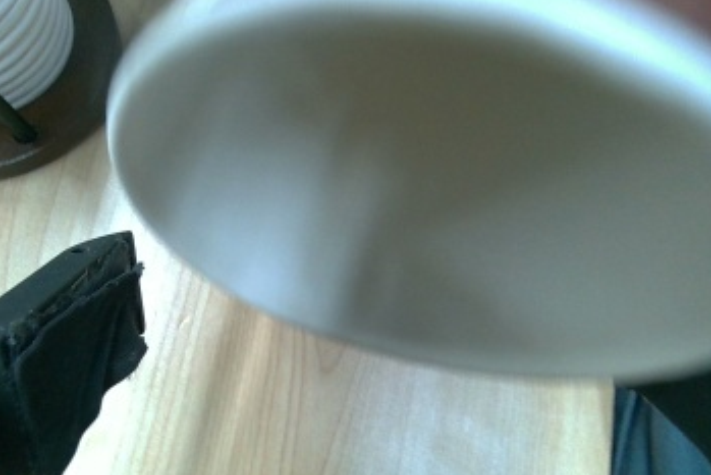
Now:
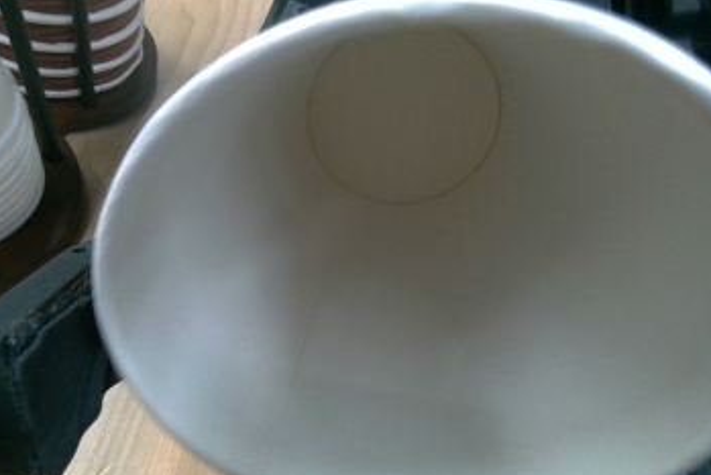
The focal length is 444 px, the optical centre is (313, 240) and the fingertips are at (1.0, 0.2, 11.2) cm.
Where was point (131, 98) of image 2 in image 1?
out of view
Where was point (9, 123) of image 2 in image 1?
out of view
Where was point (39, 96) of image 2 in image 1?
out of view
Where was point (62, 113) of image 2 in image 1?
out of view
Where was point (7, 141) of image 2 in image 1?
out of view
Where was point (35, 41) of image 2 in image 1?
out of view
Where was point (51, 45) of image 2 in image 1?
out of view
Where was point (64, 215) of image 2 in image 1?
[101, 60]
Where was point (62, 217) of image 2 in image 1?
[99, 62]
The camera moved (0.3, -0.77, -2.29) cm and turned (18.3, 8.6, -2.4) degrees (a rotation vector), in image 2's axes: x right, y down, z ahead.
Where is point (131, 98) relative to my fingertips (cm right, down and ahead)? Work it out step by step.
Match in image 1: out of view, so can't triangulate
Depth ≈ 24.0 cm
Right of the camera = (x - centre x) · depth / focal length = (131 - 313) · 24.0 / 444 = -9.8 cm
Down from the camera = (y - centre y) · depth / focal length = (98 - 240) · 24.0 / 444 = -7.7 cm
Offset = (right, down, depth) - fingertips = (-9.8, -7.7, 24.0) - (1.0, 0.2, 11.2) = (-10.8, -7.9, 12.8) cm
Between the fingers? no
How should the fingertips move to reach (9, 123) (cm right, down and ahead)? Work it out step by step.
Match in image 1: out of view, so can't triangulate
Depth ≈ 15.6 cm
Right of the camera = (x - centre x) · depth / focal length = (9 - 313) · 15.6 / 444 = -10.7 cm
Down from the camera = (y - centre y) · depth / focal length = (123 - 240) · 15.6 / 444 = -4.1 cm
Offset = (right, down, depth) - fingertips = (-10.7, -4.1, 15.6) - (1.0, 0.2, 11.2) = (-11.7, -4.3, 4.4) cm
Between the fingers? no
